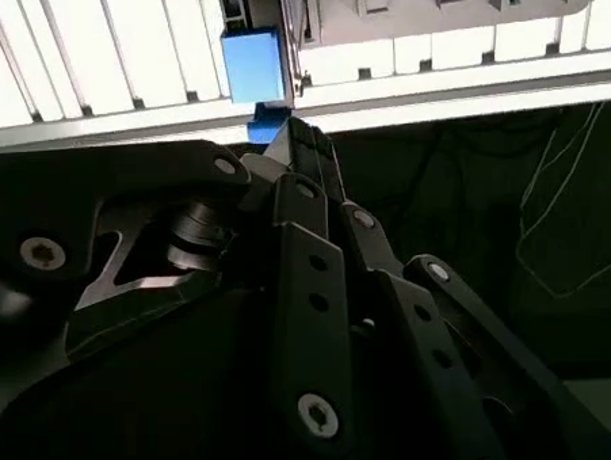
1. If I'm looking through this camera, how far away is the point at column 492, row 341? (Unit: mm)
109 mm
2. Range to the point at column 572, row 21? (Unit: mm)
335 mm
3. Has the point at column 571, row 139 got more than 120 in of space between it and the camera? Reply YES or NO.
NO
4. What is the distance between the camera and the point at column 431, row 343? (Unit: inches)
3.6 in
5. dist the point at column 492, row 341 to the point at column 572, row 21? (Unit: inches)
11.8 in
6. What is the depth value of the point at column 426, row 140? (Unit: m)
1.295 m
